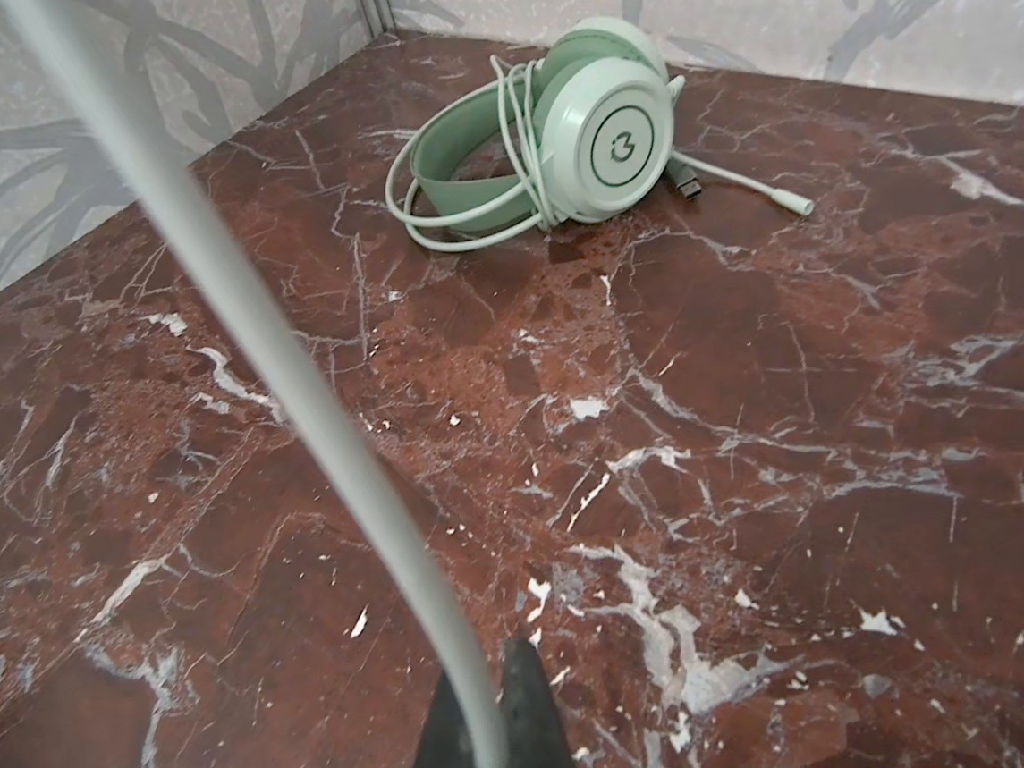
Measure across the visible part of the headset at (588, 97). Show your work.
True size ≈ 14.1 cm
Edge pixels: (580, 22), (601, 220)
Apparent size = √((601 - 580)² + (220 - 22)²) = 199 px
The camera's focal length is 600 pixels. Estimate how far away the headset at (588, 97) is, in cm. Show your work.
Distance from the camera = focal length × true size / apparent size = 600 × 14.1 / 199 = 42.5 cm
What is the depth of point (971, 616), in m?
0.240
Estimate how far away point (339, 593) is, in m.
0.304
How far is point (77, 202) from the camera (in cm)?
66.9
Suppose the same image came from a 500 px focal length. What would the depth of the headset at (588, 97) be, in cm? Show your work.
Distance from the camera = focal length × true size / apparent size = 500 × 14.1 / 199 = 35.4 cm
